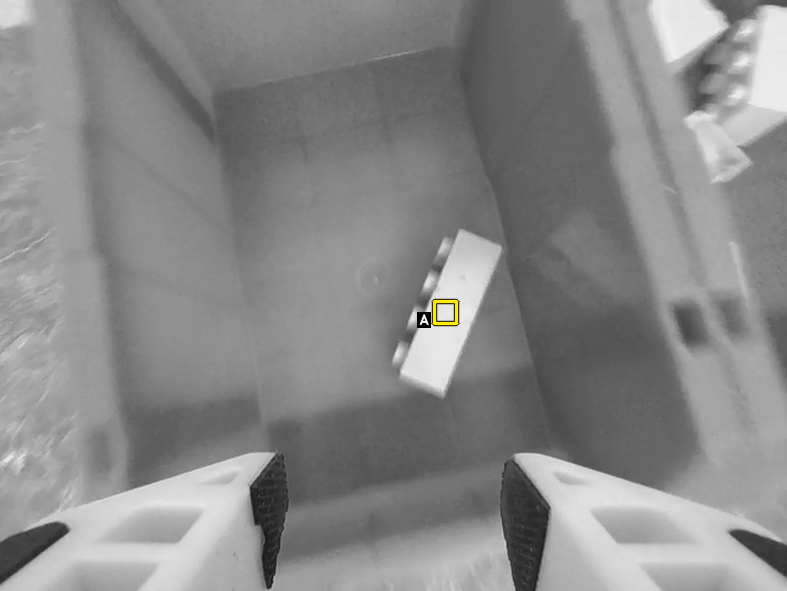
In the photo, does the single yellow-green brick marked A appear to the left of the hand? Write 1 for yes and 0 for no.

0

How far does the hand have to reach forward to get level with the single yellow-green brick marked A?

Around 0.102 m

